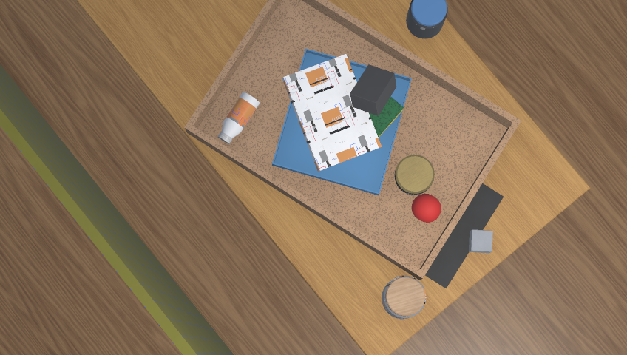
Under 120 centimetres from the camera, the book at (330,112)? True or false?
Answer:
false
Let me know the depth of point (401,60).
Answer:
The camera sees point (401,60) at a depth of 292 centimetres.
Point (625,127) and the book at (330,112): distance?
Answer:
A straight line from point (625,127) to the book at (330,112) would be 123 centimetres long.
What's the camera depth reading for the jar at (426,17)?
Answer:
The camera sees the jar at (426,17) at a depth of 283 centimetres.
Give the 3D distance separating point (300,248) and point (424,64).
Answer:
Measured in 3D, the distance from point (300,248) to point (424,64) is 48 centimetres.
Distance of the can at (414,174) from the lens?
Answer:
The camera is separated from the can at (414,174) by 286 centimetres.
